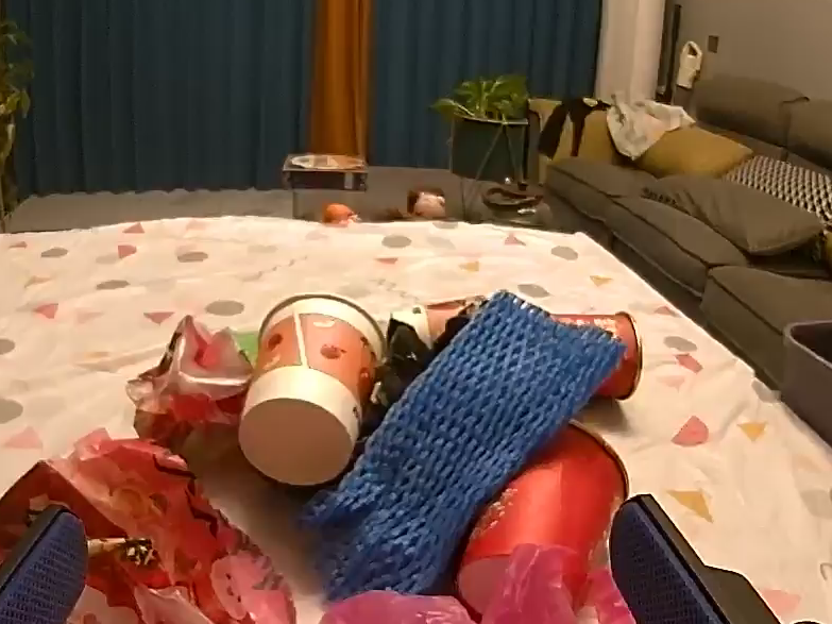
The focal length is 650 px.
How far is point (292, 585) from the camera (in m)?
0.28
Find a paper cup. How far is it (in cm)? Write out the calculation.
Position in the image: (317, 348)
Edge pixels: (280, 481), (334, 296)
Apparent span = sqrt((334 - 280)**2 + (481 - 296)**2) = 193 px
Actual span ~ 10.0 cm
Distance = focal length * actual span / apparent span = 650 * 10.0 / 193 = 33.7 cm
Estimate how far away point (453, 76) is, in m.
3.27
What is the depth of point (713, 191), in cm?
188.2
